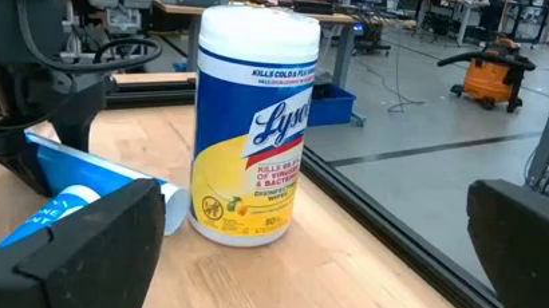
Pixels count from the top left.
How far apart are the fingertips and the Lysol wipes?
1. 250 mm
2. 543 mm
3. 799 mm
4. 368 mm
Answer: 1.
